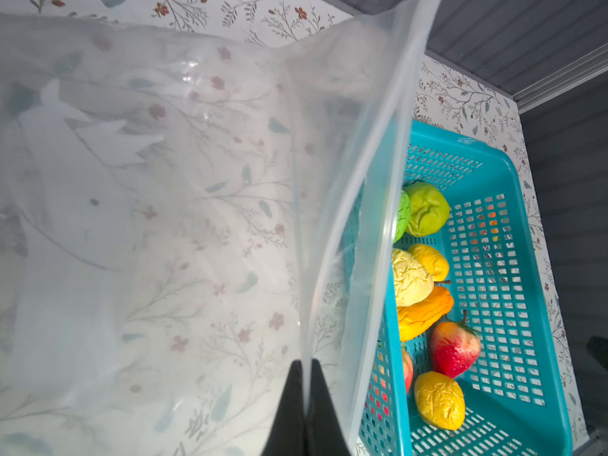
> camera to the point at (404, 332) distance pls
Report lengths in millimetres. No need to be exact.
297
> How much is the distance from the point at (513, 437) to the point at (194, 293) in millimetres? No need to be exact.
399
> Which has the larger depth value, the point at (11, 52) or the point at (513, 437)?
point at (513, 437)
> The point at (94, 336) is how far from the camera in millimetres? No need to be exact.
203
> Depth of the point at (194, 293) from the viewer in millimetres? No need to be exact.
241
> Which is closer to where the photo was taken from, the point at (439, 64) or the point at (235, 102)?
point at (235, 102)
